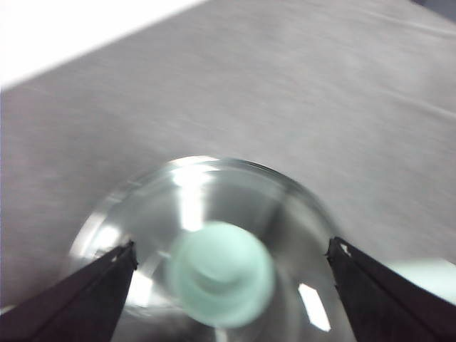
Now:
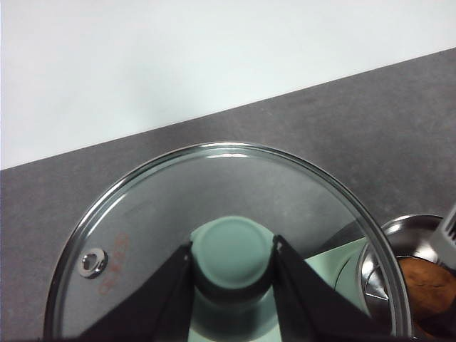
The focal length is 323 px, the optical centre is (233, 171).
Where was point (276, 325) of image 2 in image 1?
moved
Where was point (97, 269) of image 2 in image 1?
moved
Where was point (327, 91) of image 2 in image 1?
[123, 48]
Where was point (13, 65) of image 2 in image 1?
out of view
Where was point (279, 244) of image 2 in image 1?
on the gripper
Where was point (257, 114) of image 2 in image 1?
[28, 94]
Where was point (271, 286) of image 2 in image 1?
on the gripper
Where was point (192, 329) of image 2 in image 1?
moved
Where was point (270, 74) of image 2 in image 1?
[25, 37]
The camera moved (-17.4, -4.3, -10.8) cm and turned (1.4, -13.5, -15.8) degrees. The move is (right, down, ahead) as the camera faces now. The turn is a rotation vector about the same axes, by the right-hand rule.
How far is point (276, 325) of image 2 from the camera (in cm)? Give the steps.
Same point in image 1: it moved, so can't triangulate
Estimated depth ≈ 11.8 cm
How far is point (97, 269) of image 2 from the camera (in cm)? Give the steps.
Same point in image 1: it moved, so can't triangulate
Estimated depth ≈ 15.5 cm
